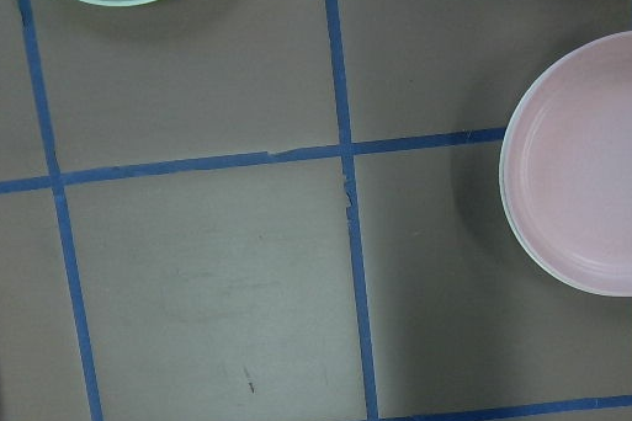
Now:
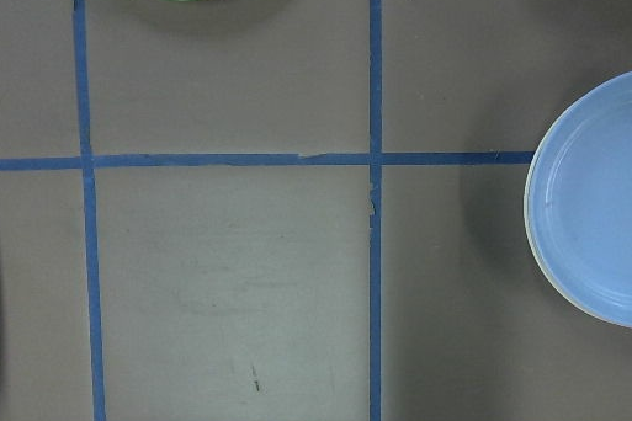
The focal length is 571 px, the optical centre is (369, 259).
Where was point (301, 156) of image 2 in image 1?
[271, 154]
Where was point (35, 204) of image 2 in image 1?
[9, 228]
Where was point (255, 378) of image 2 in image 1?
[249, 380]
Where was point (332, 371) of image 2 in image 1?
[324, 366]
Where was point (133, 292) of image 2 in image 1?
[118, 306]
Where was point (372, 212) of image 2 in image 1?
[349, 204]
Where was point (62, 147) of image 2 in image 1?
[29, 167]
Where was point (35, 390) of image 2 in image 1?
[32, 412]
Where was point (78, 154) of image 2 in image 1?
[45, 173]
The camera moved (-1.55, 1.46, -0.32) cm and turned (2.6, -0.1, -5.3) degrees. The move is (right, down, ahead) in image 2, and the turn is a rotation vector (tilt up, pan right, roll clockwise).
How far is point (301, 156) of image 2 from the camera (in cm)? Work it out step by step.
Same point in image 1: (271, 154)
Lens distortion: small
Without the rotation = (271, 154) rotated by (-2.6, 0.1, 5.3) degrees = (282, 172)
Shift in x = 282 - 301 = -19 px
Pixels from centre = 282 - 369 = -87 px
Depth = (focal length * move right - pixels from centre * move ahead) / shift = (571 * (-1.55) - (-87) * (-0.32)) / (-19) = (-885.05 - 27.84) / (-19) = -912.89 / (-19) = 48.0 cm
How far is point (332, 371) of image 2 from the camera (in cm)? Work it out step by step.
Same point in image 1: (324, 366)
Lens distortion: small
Without the rotation = (324, 366) rotated by (-2.6, 0.1, 5.3) degrees = (314, 388)
Shift in x = 314 - 332 = -18 px
Pixels from centre = 314 - 369 = -55 px
Depth = (focal length * move right - pixels from centre * move ahead) / shift = (571 * (-1.55) - (-55) * (-0.32)) / (-18) = (-885.05 - 17.6) / (-18) = -902.65 / (-18) = 50.1 cm
